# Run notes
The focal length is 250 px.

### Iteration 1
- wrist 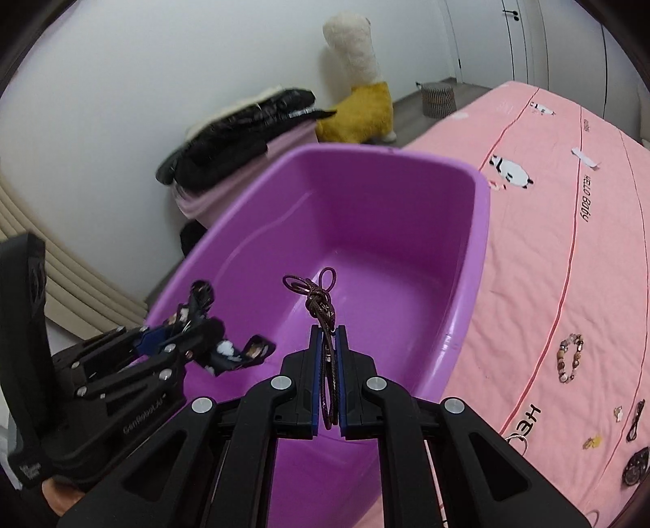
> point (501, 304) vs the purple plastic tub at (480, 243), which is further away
point (501, 304)
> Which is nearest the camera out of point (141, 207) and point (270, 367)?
point (270, 367)
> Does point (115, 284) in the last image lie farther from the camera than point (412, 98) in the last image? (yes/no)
No.

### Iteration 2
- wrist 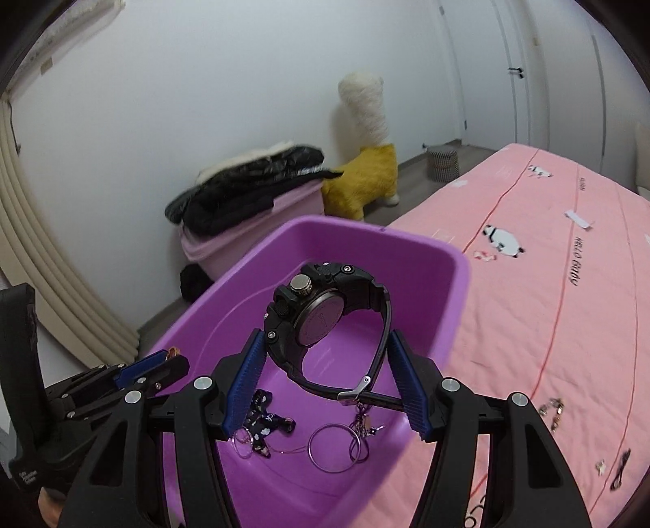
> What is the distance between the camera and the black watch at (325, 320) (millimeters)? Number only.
125
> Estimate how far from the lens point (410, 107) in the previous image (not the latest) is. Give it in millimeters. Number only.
1701
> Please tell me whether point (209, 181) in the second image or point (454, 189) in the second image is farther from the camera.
point (209, 181) in the second image
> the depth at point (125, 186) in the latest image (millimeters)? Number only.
921
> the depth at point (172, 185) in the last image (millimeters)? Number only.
1086
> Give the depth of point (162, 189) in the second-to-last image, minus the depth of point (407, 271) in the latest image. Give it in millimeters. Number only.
784
